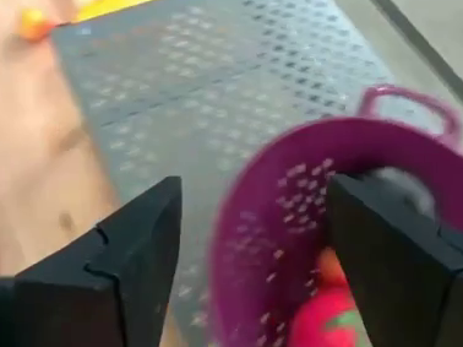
Q: From the wrist cam's point of view, where is the purple perforated bowl at (267, 243) relative to the gripper's aim, horizontally and vertically? Tell me briefly.
A: Slide 1.1 cm right and 7.5 cm down.
Q: Q: in the gripper frame, how should the end effector translate to align with the red fruit at (327, 329)? Tell me briefly.
A: Jog 3.1 cm right and 7.9 cm down.
Q: How much does the wrist need to advance for the fingertips to be even with the purple perforated bowl at (267, 243)? Tell me briefly.
A: 8.1 cm or so.
